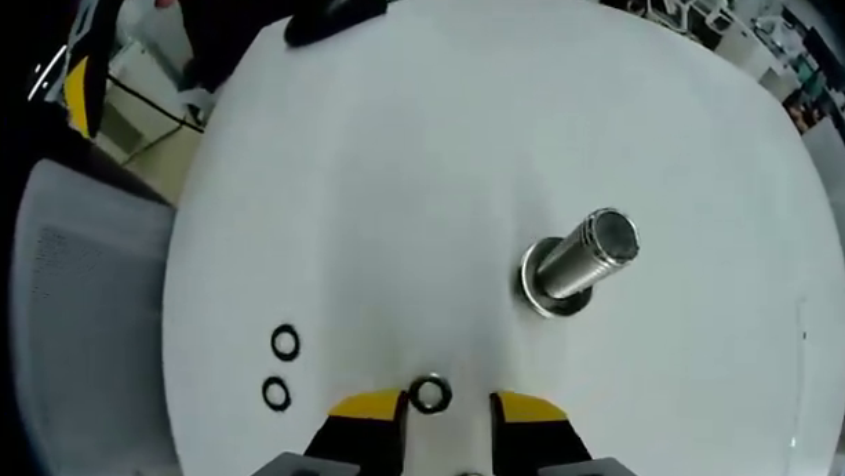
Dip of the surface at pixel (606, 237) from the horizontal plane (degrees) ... 3
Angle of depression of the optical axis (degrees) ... 68
